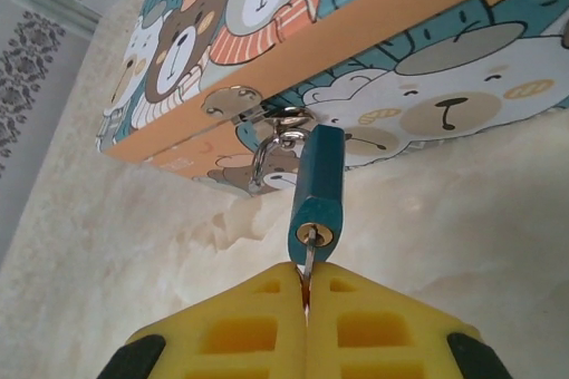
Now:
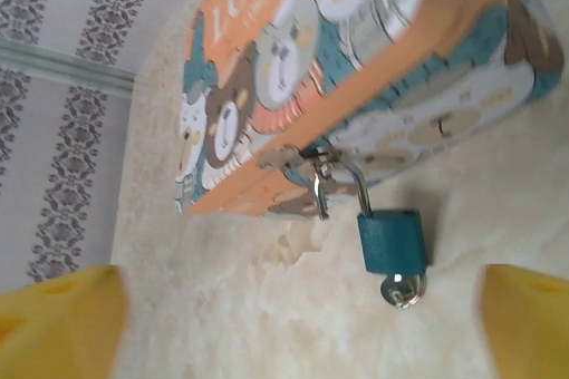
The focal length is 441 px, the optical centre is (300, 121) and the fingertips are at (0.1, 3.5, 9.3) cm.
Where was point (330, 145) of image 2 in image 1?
[302, 104]
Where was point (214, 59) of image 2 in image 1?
out of view
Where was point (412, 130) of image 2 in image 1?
[410, 110]
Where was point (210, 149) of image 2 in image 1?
[151, 81]
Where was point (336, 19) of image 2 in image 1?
out of view
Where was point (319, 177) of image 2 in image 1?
[278, 145]
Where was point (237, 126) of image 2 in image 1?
[190, 55]
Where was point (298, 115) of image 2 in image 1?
[273, 43]
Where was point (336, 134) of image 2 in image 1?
[314, 91]
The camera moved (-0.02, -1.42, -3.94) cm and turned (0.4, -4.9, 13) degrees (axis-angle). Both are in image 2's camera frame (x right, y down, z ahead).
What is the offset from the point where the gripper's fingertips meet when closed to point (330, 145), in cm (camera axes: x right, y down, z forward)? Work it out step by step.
In image 1: (302, 104)
Lens distortion: small
With the camera's turn undone = (302, 104) rotated by (-0.4, 4.9, -13) degrees = (336, 103)
Parallax in y = 103 - 145 = -42 px
Pixels from centre = 103 - 121 = -18 px
Depth = (focal length * move down - pixels from centre * move ahead) / parallax = (441 * (-1.42) - (-18) * (-3.94)) / (-42) = (-626.22 - 70.92) / (-42) = -697.14 / (-42) = 16.6 cm
Right of the camera = (x - centre x) * depth / focal length = (330 - 300) * 16.6 / 441 = 1.1 cm
Down from the camera = (y - centre y) * depth / focal length = (145 - 121) * 16.6 / 441 = 0.9 cm
From the fingertips = (right, down, depth) - fingertips = (1.1, 0.9, 16.6) - (0.1, 3.5, 9.3) = (1.0, -2.6, 7.3) cm
Between the fingers? no
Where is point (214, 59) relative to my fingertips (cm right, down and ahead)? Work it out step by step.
In image 1: out of view, so can't triangulate
Depth ~ 22.5 cm
Right of the camera = (x - centre x) * depth / focal length = (214 - 300) * 22.5 / 441 = -4.4 cm
Down from the camera = (y - centre y) * depth / focal length = (59 - 121) * 22.5 / 441 = -3.2 cm
From the fingertips = (right, down, depth) - fingertips = (-4.4, -3.2, 22.5) - (0.1, 3.5, 9.3) = (-4.5, -6.7, 13.2) cm
Between the fingers? no
